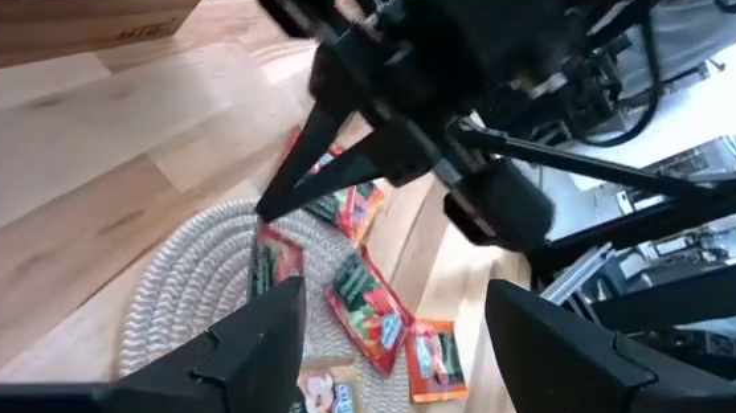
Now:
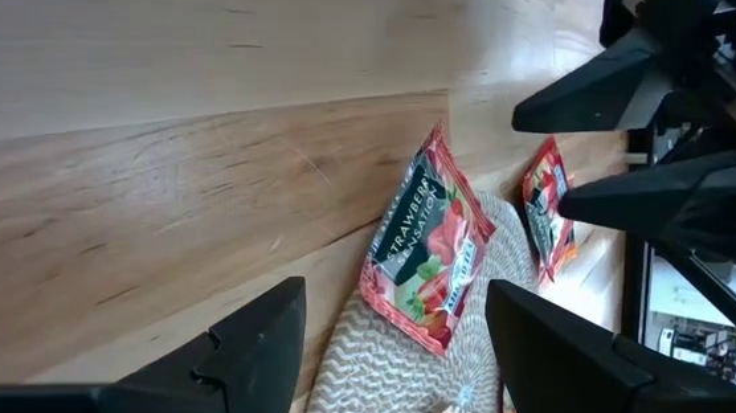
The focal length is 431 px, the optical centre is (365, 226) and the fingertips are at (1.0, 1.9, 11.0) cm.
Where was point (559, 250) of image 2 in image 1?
[359, 205]
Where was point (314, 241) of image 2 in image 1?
[64, 311]
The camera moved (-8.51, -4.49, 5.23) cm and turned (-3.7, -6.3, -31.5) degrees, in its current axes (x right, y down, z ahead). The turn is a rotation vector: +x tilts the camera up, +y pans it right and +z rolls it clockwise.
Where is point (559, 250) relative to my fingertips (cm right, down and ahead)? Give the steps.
Same point in image 1: (359, 205)
Lens distortion: small
With the camera's turn undone = (359, 205) rotated by (3.7, 6.3, 31.5) degrees = (424, 191)
Disparity in x = 424 - 559 = -135 px
Pixels from centre = 424 - 365 = 59 px
Depth = (focal length * move right - pixels from centre * move ahead) / disparity = (431 * (-8.51) - 59 * 5.23) / (-135) = (-3667.81 - 308.57) / (-135) = -3976.38 / (-135) = 29.5 cm
Right of the camera = (x - centre x) * depth / focal length = (559 - 365) * 29.5 / 431 = 13.3 cm
Down from the camera = (y - centre y) * depth / focal length = (250 - 226) * 29.5 / 431 = 1.6 cm
From the fingertips = (right, down, depth) - fingertips = (13.3, 1.6, 29.5) - (1.0, 1.9, 11.0) = (12.3, -0.3, 18.5) cm
Would closing now pinch that exact spot? no
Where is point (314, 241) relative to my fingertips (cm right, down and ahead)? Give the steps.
Same point in image 1: (64, 311)
Lens distortion: small
With the camera's turn undone = (64, 311) rotated by (3.7, 6.3, 31.5) degrees = (135, 133)
Disparity in x = 135 - 314 = -179 px
Pixels from centre = 135 - 365 = -230 px
Depth = (focal length * move right - pixels from centre * move ahead) / disparity = (431 * (-8.51) - (-230) * 5.23) / (-179) = (-3667.81 - (-1202.9)) / (-179) = -2464.91 / (-179) = 13.8 cm
Right of the camera = (x - centre x) * depth / focal length = (314 - 365) * 13.8 / 431 = -1.6 cm
Down from the camera = (y - centre y) * depth / focal length = (241 - 226) * 13.8 / 431 = 0.5 cm
From the fingertips = (right, down, depth) - fingertips = (-1.6, 0.5, 13.8) - (1.0, 1.9, 11.0) = (-2.6, -1.4, 2.8) cm
Would closing now pinch that exact spot? no
